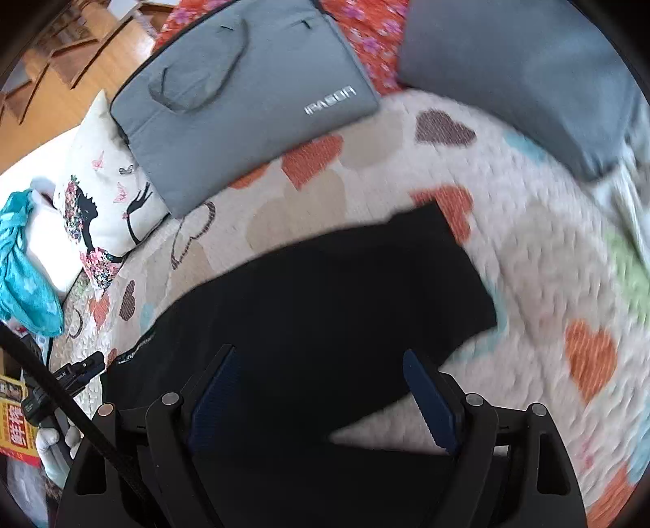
Prompt: In terms of distance to the camera, which is greater: the spot at (x=318, y=85) or the spot at (x=293, y=274)?
Response: The spot at (x=318, y=85)

Prompt: Less than 0.4m from the camera: is that where the spot at (x=313, y=221) is?
Response: Yes

Prompt: The spot at (x=371, y=273) closer than 0.07m to the lens?
Response: No

Prompt: I'd like to know how much farther the spot at (x=287, y=222) is than the spot at (x=438, y=196) from where the camera is. (in metres)
Response: Around 0.056m

Prompt: Estimate depth: the spot at (x=240, y=475). (in metres)
Response: Around 0.129m

Prompt: How far is the spot at (x=287, y=222) away from the spot at (x=293, y=274)? (in metres)
Response: Around 0.071m

